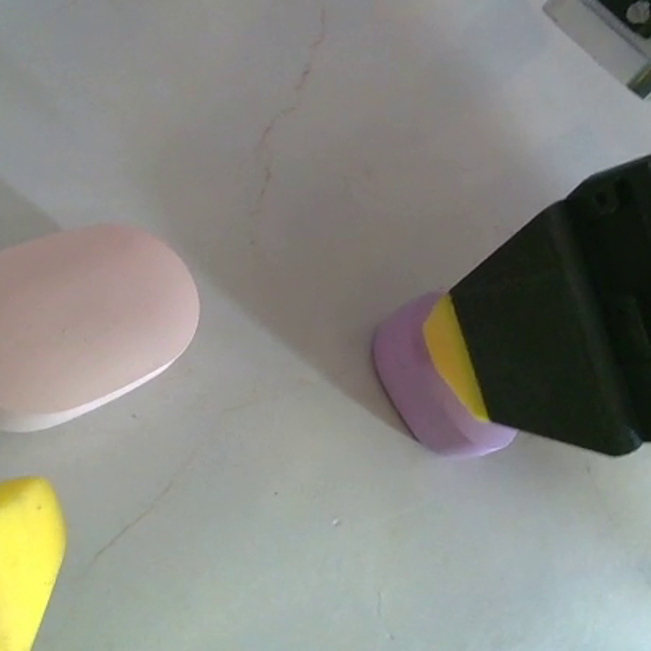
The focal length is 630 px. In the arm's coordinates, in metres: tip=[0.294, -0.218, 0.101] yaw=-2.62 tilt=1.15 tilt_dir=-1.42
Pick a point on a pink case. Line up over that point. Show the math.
Pink case: pixel (67, 324)
Where the gripper would land: (151, 573)
Offset right in the picture ≈ -0.038 m
Offset up in the picture ≈ 0.044 m
Picture right, in the arm's axes = (cos(yaw), sin(yaw)) = (cos(-2.62), sin(-2.62)) = (-0.867, -0.498)
Picture up, in the arm's axes = (-sin(yaw), cos(yaw)) = (0.498, -0.867)
Move = offset right · picture right + offset up · picture up = -0.038 · (-0.867, -0.498) + 0.044 · (0.498, -0.867) = (0.055, -0.019) m
Target = tip + move = (0.294, -0.218) + (0.055, -0.019) = (0.349, -0.237) m
Length of the move = √(0.055² + (-0.019)²) = 0.058 m
Lined up to begin with (within 0.02 m)? 0.058 ≥ 0.02, so no
